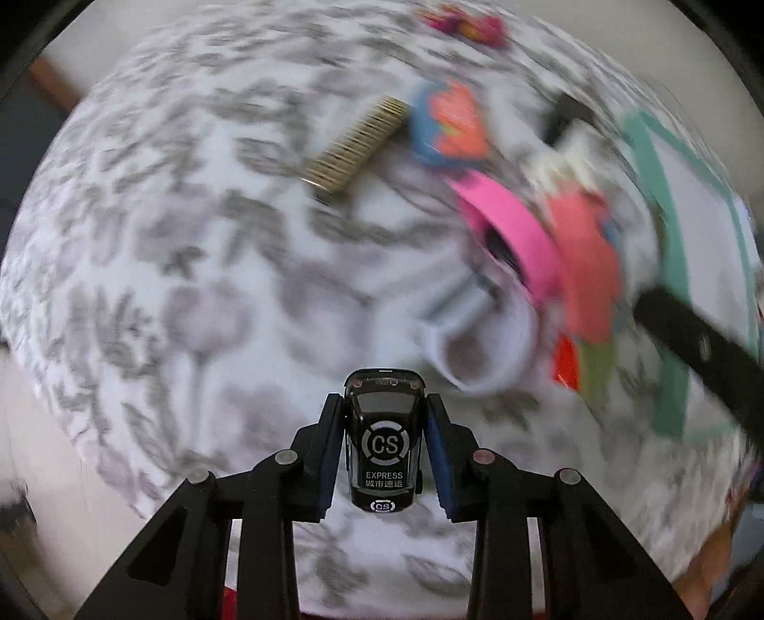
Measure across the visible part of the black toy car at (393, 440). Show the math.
Physical span: about 2.8 cm
Edge pixels: (346, 440), (421, 440)
Span in the image = 421 - 346 = 75 px
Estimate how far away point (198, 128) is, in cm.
15.2
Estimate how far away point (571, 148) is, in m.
0.127
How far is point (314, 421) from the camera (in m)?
0.139
